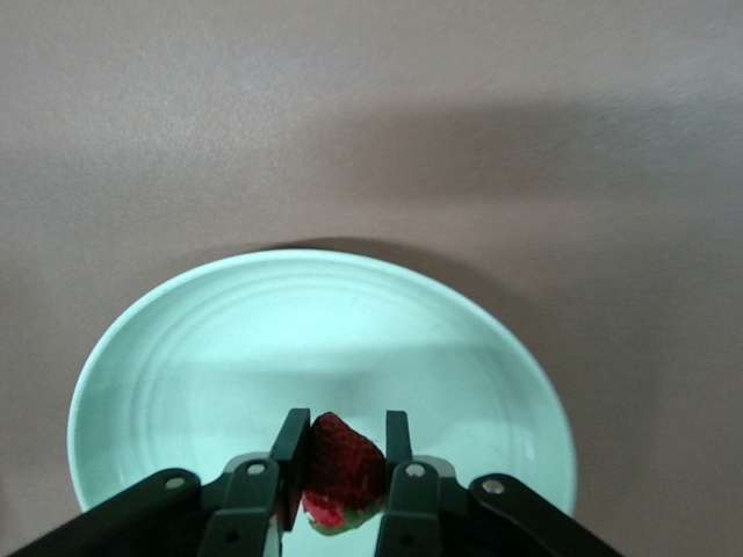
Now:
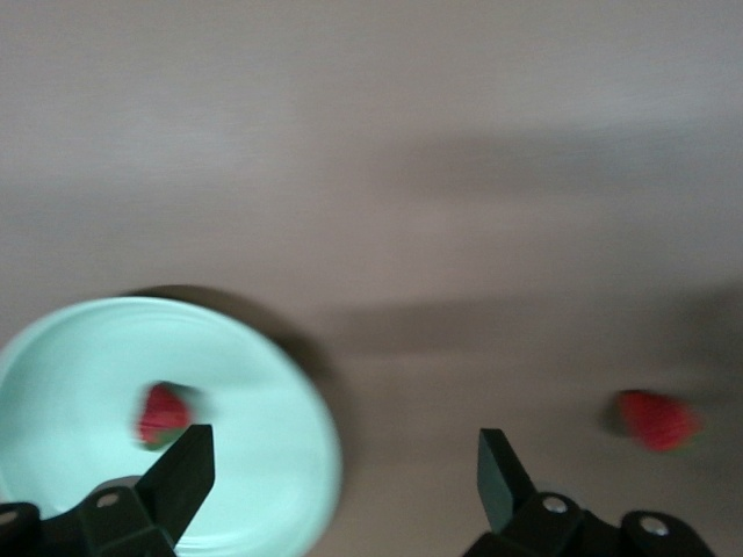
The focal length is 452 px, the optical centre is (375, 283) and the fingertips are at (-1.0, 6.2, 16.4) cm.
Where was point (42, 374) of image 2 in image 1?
[141, 363]
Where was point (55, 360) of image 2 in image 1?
[156, 345]
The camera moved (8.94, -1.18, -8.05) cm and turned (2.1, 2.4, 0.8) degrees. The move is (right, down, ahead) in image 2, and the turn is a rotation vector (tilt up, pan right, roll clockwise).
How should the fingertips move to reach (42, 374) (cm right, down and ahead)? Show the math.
Match in image 1: (141, 363)
Lens distortion: small
With the camera's turn undone = (141, 363) rotated by (-2.1, -2.4, -0.8) degrees = (116, 386)
Parallax in x = 116 - 42 = 74 px
Pixels from centre = 116 - 375 = -259 px
Depth = (focal length * move right - pixels from centre * move ahead) / parallax = (452 * 8.94 - (-259) * (-8.05)) / 74 = (4040.88 - 2084.95) / 74 = 1955.93 / 74 = 26.4 cm
Right of the camera ~ -19.7 cm
Down from the camera ~ 5.4 cm
From the fingertips = (right, down, depth) - fingertips = (-19.7, 5.4, 26.4) - (-1.0, 6.2, 16.4) = (-18.7, -0.8, 10.0) cm
Between the fingers? no
